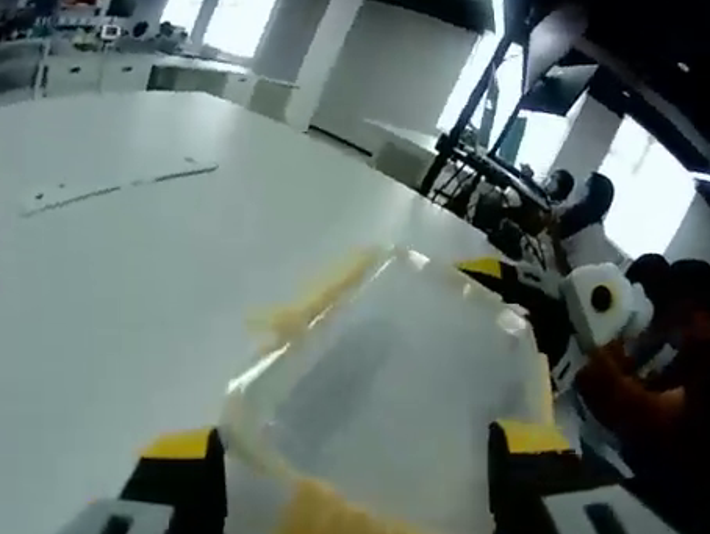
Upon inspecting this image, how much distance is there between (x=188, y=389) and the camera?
0.160 m

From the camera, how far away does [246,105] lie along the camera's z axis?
2.826m

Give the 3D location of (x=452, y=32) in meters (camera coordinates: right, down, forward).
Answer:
(1.491, -3.587, 3.951)

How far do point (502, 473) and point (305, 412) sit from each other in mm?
131

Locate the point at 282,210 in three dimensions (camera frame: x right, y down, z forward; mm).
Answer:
(-90, -70, 401)

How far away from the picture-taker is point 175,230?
278 mm

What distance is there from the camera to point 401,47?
433.4cm

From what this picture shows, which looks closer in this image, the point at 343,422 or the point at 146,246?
the point at 343,422

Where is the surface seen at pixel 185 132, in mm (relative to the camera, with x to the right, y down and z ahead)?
(-320, -258, 532)

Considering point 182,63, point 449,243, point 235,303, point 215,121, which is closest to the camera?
point 235,303

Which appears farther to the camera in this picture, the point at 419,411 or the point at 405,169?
the point at 405,169

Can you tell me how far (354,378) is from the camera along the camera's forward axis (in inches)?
8.34

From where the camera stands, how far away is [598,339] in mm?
212

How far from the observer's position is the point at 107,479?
95 millimetres

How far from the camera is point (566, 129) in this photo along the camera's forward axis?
12.429 ft

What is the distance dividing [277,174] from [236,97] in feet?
9.075

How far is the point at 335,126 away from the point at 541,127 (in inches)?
128.38

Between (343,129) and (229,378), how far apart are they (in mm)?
5429

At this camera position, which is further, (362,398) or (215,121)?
(215,121)

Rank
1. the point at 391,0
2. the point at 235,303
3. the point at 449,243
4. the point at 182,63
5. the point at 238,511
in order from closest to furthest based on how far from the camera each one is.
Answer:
the point at 238,511
the point at 235,303
the point at 449,243
the point at 182,63
the point at 391,0

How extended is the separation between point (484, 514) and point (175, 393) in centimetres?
19.9

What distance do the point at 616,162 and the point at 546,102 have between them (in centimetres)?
377.5

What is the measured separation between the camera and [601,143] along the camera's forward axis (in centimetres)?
360.5
